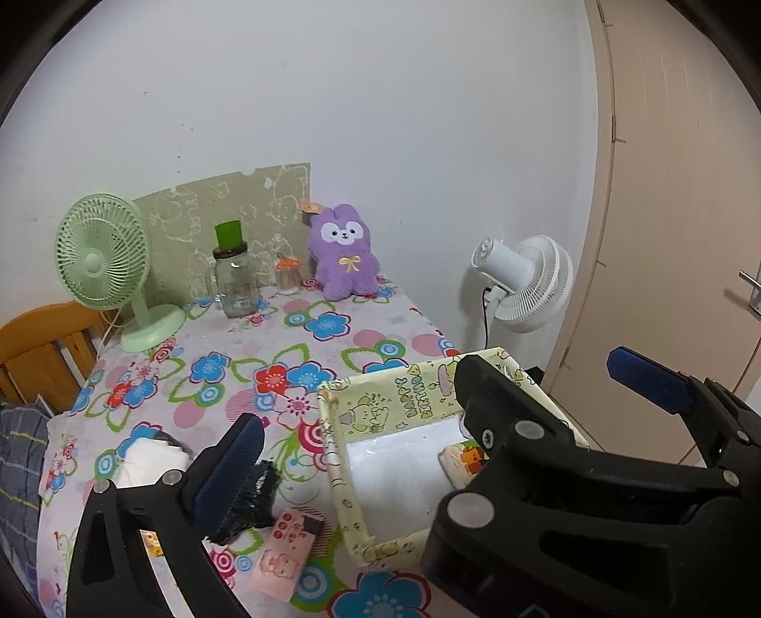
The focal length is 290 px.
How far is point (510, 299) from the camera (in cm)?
76.0
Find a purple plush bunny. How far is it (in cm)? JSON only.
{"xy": [339, 236], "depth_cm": 59.0}
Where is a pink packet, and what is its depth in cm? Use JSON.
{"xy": [281, 563], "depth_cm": 18.4}
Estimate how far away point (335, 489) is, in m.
0.169
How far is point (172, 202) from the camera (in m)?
0.485
